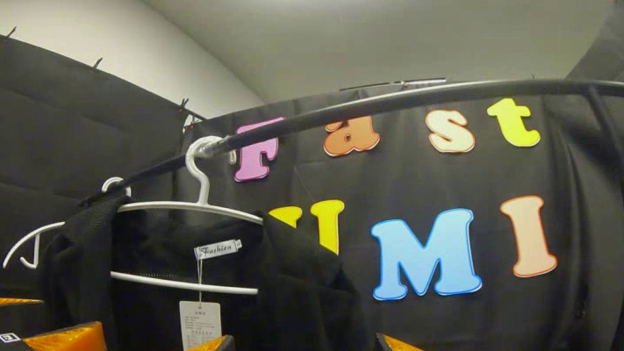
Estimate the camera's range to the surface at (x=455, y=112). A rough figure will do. 103cm.
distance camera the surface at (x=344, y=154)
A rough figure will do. 111cm.
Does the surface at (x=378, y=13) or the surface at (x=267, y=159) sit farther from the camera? The surface at (x=378, y=13).
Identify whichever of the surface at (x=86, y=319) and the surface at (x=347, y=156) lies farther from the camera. The surface at (x=347, y=156).
